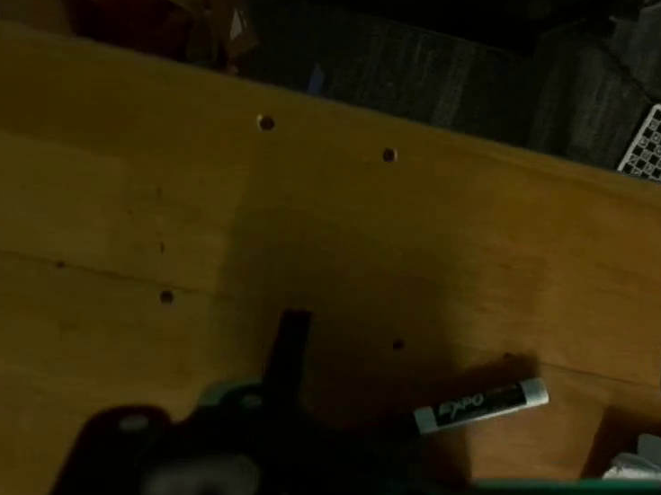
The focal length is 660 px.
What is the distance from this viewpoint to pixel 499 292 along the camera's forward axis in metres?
0.45

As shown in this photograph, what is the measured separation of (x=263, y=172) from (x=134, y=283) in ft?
0.37

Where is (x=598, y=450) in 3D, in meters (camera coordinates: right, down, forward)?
(0.197, 0.150, 0.476)

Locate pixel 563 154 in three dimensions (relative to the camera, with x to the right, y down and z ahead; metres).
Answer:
(0.486, -0.195, 1.349)

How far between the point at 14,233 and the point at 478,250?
302mm

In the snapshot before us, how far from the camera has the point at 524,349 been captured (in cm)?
45.8

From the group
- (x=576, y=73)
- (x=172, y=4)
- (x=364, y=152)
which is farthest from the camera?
(x=576, y=73)

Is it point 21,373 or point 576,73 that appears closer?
point 21,373

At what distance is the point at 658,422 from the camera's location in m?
0.47

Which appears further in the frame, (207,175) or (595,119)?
(595,119)

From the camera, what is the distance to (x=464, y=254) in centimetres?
44.4

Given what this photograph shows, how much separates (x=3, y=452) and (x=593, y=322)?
41.5cm

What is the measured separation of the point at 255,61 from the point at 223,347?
37.35 inches

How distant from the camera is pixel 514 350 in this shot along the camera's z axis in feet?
1.50

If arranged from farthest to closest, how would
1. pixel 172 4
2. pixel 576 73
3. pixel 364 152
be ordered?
pixel 576 73, pixel 172 4, pixel 364 152

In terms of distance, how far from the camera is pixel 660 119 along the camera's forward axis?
1.33 metres

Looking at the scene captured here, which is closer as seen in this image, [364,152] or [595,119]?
[364,152]

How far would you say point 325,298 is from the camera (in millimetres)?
447

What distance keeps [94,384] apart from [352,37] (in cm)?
99.6

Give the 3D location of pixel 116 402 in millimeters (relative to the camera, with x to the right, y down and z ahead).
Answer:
(-144, 105, 456)

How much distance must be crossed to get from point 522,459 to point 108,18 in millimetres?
1087

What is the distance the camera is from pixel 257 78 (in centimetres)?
130.0

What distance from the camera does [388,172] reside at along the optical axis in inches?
16.99
